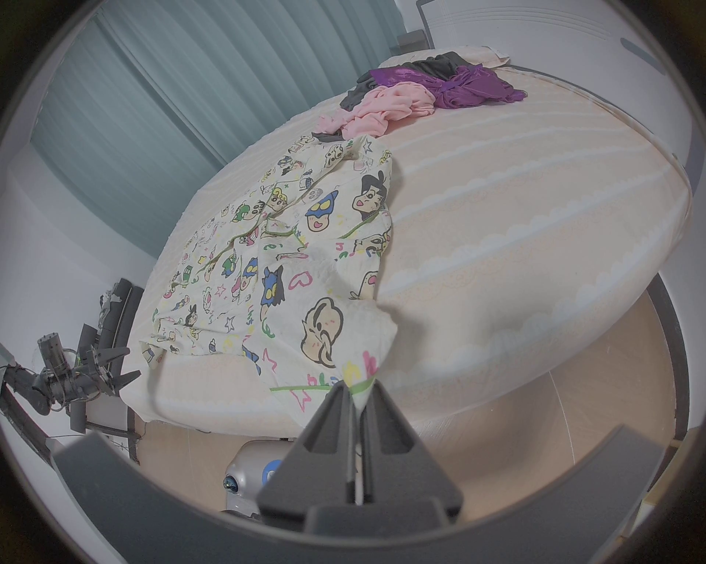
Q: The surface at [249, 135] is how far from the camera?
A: 1.111 m.
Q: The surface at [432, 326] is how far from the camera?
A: 0.133 m.
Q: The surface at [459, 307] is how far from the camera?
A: 0.131 m.
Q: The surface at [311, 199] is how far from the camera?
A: 0.274 m.
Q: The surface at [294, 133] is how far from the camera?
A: 0.616 m.
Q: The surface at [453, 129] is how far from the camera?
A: 0.243 m.
